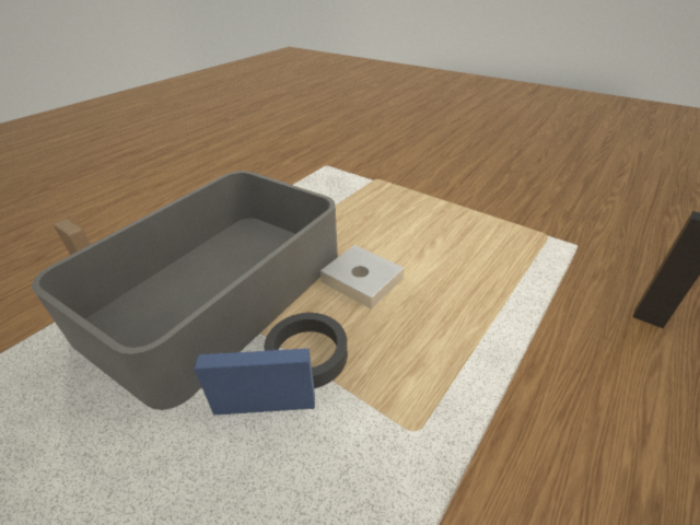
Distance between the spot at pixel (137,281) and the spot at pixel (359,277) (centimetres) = 32.6 cm
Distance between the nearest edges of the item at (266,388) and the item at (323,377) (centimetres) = 0.7 cm
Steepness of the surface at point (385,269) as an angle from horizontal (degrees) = 0 deg
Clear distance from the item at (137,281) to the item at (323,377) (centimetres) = 2.4 cm
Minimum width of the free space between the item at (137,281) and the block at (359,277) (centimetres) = 0.7 cm
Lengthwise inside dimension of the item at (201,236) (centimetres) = 33.4 cm
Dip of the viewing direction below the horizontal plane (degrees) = 39 deg
